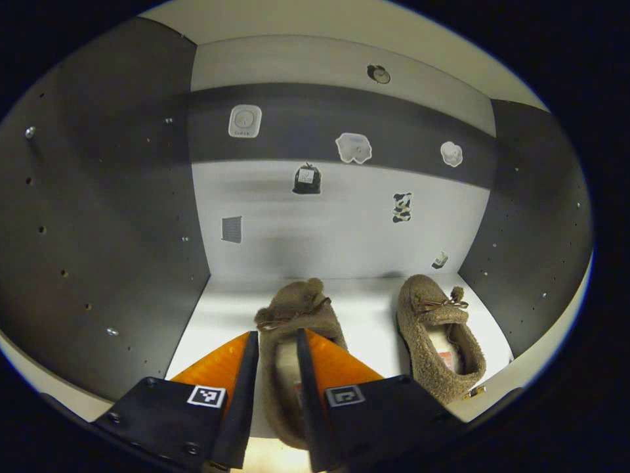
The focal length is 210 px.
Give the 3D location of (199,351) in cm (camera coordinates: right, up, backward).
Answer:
(-13.4, -16.3, -19.2)

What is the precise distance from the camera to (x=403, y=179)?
0.277 metres

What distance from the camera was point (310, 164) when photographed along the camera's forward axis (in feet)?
0.836

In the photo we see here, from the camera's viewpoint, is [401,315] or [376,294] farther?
[376,294]

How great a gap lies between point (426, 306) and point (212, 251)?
0.314 m

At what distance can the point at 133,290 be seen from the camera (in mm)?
123

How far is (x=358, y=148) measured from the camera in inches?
9.86

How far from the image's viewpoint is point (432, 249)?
349 millimetres

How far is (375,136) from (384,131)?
17 mm

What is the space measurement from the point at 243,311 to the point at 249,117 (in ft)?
0.968

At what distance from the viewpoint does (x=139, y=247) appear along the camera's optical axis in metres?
0.136

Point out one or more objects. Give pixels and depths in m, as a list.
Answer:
- white shelf (214, 315): 0.251 m

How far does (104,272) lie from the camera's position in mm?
89

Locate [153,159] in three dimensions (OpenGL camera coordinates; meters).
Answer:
(-0.151, 0.088, -0.145)

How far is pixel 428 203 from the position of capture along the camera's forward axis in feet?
0.987

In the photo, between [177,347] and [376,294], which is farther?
[376,294]

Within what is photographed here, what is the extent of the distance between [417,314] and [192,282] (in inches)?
11.62

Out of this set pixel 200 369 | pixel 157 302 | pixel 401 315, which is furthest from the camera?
pixel 401 315
